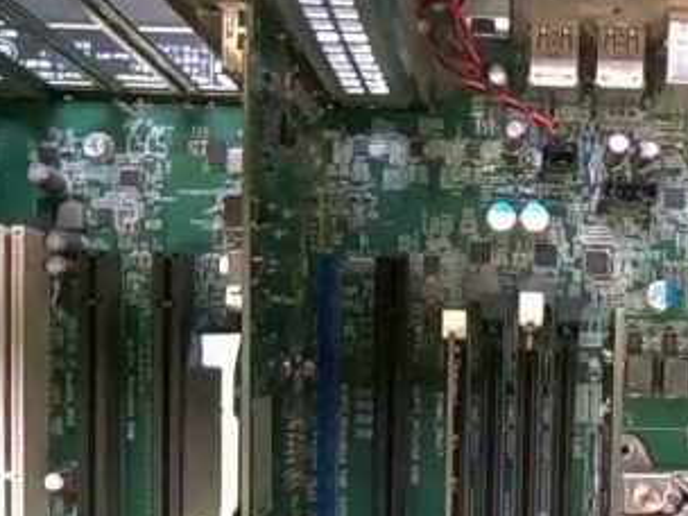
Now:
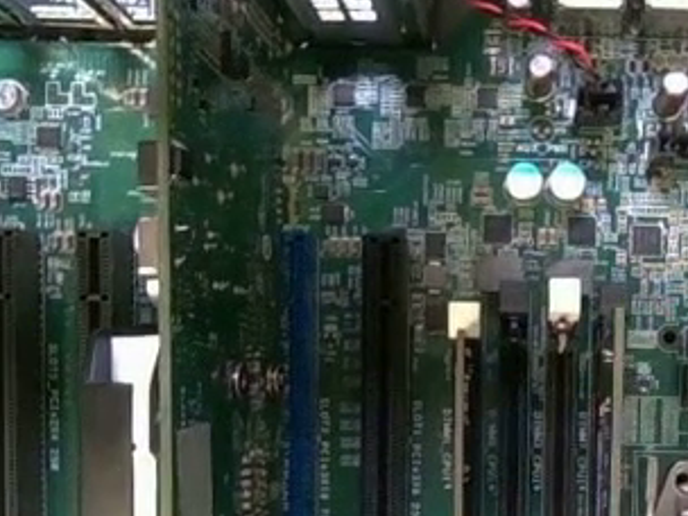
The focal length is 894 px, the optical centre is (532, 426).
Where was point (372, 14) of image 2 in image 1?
[385, 88]
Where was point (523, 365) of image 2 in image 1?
[500, 360]
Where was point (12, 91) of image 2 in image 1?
[101, 142]
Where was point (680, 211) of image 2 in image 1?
[622, 240]
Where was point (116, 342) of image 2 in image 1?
[206, 338]
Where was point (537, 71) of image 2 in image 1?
[512, 132]
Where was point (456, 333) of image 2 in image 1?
[447, 334]
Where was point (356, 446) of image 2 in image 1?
[369, 422]
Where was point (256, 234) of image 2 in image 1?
[299, 258]
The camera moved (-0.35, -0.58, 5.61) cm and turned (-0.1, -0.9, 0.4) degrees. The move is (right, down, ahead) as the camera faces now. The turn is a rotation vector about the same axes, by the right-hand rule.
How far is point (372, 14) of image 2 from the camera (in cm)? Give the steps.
Match in image 1: (385, 88)
Lens distortion: small
With the camera's turn undone = (385, 88) rotated by (0.1, 0.9, -0.4) degrees = (397, 88)
Parallax in y = 88 - 14 = 74 px
Pixels from centre = 88 - 426 = -338 px
Depth = (focal length · move down - pixels from centre · move ahead) / parallax = (894 · (-0.58) - (-338) · 5.61) / 74 = (-518.52 - (-1896.18)) / 74 = 1377.66 / 74 = 18.6 cm
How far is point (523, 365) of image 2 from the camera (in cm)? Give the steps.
Match in image 1: (500, 360)
Lens distortion: small
With the camera's turn undone = (500, 360) rotated by (0.1, 0.9, -0.4) degrees = (514, 359)
Parallax in x = 514 - 523 = -9 px, too small to triangulate
Depth ≈ 19.5 cm
